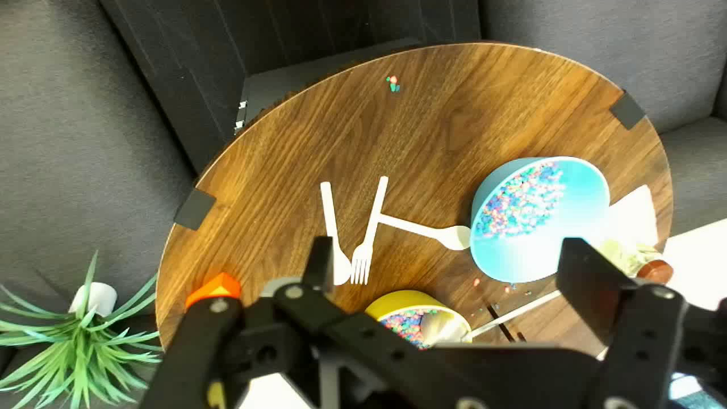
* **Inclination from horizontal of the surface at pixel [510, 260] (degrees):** 65
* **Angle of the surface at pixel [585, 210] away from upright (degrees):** 54
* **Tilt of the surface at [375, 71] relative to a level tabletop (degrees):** 0
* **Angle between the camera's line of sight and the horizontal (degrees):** 58
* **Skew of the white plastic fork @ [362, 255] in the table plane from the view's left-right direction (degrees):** 80
